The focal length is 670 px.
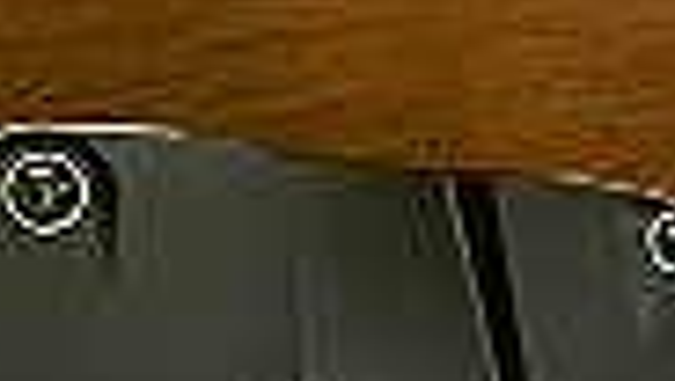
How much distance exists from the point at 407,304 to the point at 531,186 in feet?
0.525

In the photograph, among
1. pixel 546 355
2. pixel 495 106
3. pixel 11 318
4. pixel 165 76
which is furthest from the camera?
pixel 495 106

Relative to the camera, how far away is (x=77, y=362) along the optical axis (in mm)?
410

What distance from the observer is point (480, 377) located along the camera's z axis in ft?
1.866

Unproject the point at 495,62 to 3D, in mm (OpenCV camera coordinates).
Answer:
(222, -184, 986)

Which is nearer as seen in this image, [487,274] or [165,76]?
[487,274]

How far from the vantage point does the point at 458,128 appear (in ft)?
3.099

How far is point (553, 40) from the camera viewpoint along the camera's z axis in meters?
1.033

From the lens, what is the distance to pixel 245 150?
50.6 cm

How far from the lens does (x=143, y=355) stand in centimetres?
42.5

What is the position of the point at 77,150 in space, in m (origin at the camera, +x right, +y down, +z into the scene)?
(-0.182, -0.028, 0.447)

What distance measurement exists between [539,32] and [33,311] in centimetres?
84.8

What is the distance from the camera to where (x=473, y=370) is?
0.568 metres

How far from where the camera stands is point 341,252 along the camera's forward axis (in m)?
0.536

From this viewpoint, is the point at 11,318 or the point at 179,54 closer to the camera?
the point at 11,318

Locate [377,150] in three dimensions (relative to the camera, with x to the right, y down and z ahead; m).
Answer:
(0.051, -0.053, 0.891)

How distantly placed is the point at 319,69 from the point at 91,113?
299 millimetres

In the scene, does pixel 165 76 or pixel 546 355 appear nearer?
pixel 546 355

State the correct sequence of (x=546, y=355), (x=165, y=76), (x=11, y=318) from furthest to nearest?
(x=165, y=76)
(x=546, y=355)
(x=11, y=318)

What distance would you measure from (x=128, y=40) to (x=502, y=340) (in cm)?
54.1

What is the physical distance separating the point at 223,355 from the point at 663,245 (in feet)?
1.383

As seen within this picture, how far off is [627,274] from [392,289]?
0.221m

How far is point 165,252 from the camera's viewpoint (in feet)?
1.482
